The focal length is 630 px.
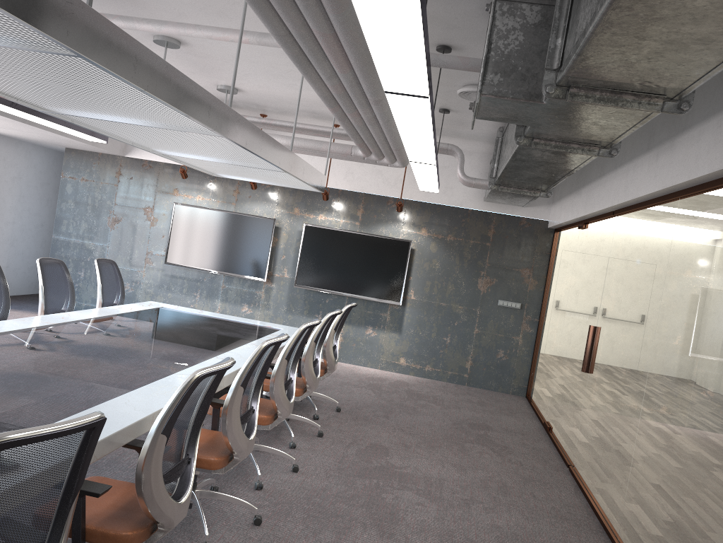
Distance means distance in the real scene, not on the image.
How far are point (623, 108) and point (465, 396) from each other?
5.80 metres

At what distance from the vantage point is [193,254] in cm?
948

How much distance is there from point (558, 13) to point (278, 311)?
22.9 feet

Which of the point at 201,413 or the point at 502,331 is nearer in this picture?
the point at 201,413

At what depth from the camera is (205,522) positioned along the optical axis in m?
3.38

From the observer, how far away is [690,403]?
350 centimetres

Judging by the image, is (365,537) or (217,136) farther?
(217,136)

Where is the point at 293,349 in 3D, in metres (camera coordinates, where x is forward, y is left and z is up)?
(4.34, 0.47, -0.54)

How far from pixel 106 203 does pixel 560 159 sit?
24.1ft

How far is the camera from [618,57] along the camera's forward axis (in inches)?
102

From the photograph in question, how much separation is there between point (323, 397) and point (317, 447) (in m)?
1.23

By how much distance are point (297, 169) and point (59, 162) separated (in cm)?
711

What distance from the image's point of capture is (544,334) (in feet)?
27.7

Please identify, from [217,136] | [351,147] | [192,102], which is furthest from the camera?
[351,147]

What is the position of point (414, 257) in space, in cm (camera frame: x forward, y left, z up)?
(916, -78, 21)

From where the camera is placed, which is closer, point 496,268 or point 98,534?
point 98,534

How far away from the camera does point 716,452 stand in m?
3.09

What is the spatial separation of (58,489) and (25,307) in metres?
8.87

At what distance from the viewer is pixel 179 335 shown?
5.32m

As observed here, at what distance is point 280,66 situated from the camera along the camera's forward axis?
6141 mm

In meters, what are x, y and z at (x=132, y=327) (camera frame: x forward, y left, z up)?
(5.35, 1.96, -0.47)

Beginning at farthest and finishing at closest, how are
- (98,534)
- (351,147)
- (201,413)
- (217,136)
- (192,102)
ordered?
1. (351,147)
2. (217,136)
3. (192,102)
4. (201,413)
5. (98,534)

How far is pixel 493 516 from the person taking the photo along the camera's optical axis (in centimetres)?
444
